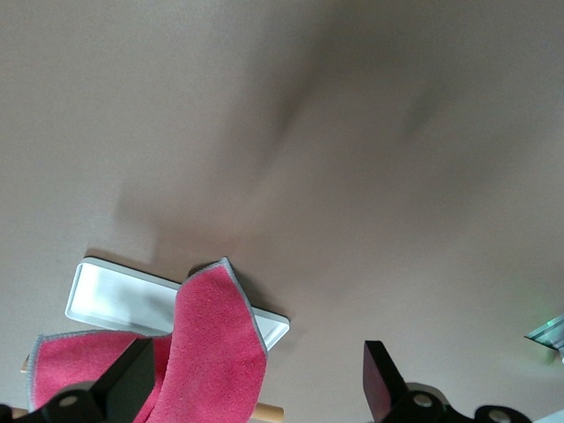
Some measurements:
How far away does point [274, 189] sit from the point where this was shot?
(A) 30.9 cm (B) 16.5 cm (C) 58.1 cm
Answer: (A)
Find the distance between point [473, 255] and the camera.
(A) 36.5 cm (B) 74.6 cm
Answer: (A)
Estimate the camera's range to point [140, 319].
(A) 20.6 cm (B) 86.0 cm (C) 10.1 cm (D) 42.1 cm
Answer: (D)
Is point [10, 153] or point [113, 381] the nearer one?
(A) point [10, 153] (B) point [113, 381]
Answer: (B)
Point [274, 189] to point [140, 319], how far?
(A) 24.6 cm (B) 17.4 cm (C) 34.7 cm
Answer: (A)
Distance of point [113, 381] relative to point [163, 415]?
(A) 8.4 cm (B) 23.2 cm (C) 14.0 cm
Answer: (B)
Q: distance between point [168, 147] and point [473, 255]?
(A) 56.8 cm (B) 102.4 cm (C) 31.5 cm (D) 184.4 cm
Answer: (C)
